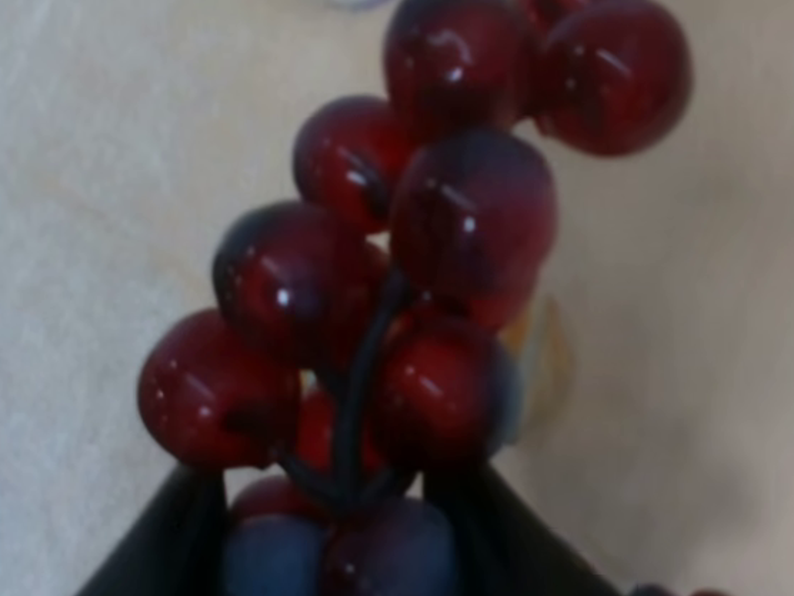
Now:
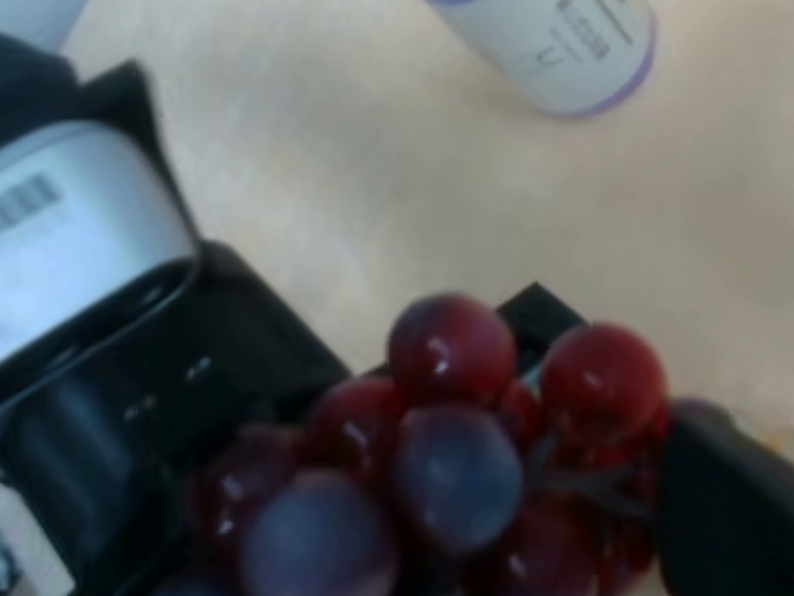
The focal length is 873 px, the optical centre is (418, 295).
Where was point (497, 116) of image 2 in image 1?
[293, 8]
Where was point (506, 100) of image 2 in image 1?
out of view
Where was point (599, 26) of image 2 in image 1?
out of view
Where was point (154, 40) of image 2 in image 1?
out of view
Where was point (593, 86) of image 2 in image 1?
out of view
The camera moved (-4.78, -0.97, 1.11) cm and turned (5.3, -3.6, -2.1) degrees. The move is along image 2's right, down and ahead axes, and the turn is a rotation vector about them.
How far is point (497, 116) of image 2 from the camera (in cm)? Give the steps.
In image 1: (293, 8)
Lens distortion: small
With the camera's turn undone = (293, 8) rotated by (-5.3, 3.6, 2.1) degrees = (360, 93)
Parallax in x = 360 − 497 = -137 px
Pixels from centre = 360 − 418 = -58 px
Depth = (focal length × move right − pixels from centre × move ahead) ÷ parallax = (873 × (-4.78) − (-58) × 1.11) ÷ (-137) = (-4172.94 − (-64.38)) ÷ (-137) = -4108.56 ÷ (-137) = 30.0 cm
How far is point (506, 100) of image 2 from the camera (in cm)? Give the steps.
In image 1: out of view, so can't triangulate
Depth ≈ 30.0 cm
